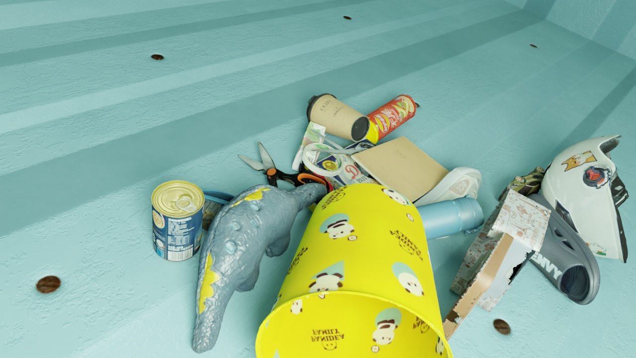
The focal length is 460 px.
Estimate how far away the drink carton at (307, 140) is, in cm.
98.1
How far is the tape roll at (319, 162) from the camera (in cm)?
90.6
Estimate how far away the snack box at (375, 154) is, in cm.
94.9
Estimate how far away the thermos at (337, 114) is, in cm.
103.2
